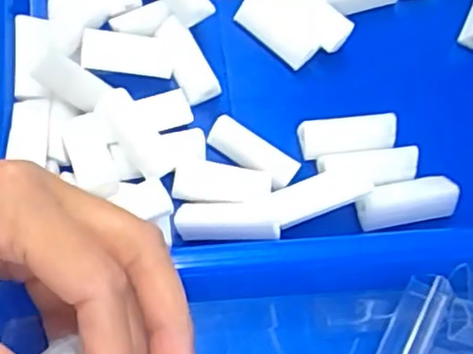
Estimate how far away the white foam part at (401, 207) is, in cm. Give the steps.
Opposite edges: (356, 212), (460, 192)
True size ≈ 5.0 cm
Size in the image = √((460 − 356)² + (212 − 192)²) = 106 px
Focal length ≈ 640 px
Depth = focal length × true size ÷ size in the image = 640 × 5.0 ÷ 106 = 30.2 cm
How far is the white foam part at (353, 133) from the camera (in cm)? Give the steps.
Opposite edges: (298, 142), (397, 129)
True size ≈ 4.8 cm
Size in the image = √((397 − 298)² + (142 − 129)²) = 100 px
Depth = focal length × true size ÷ size in the image = 640 × 4.8 ÷ 100 = 30.7 cm
